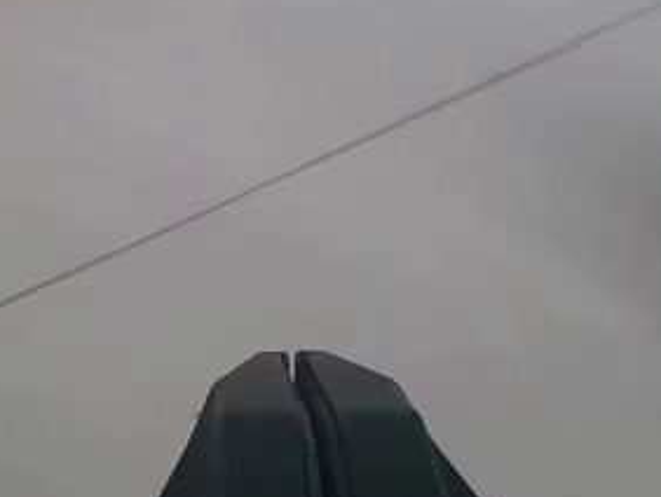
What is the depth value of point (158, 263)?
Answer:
That's 227 mm.
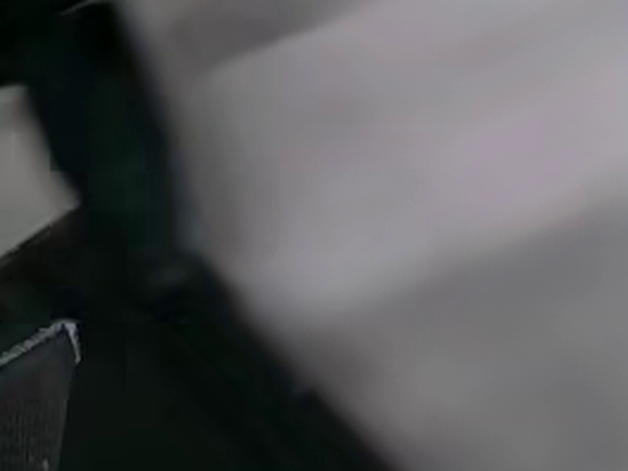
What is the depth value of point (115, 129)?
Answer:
That's 234 mm.
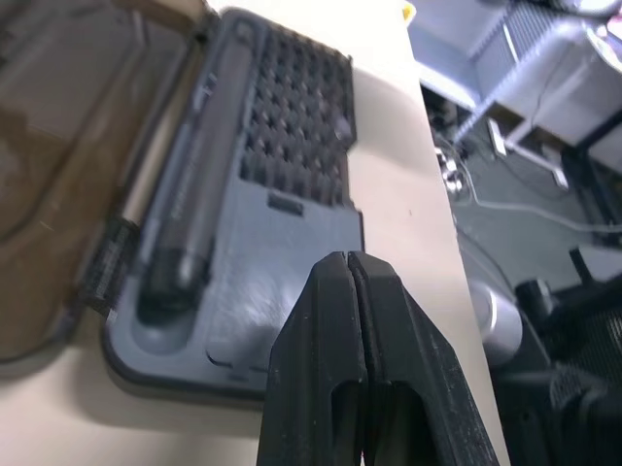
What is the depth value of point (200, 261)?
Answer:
That's 110 mm.
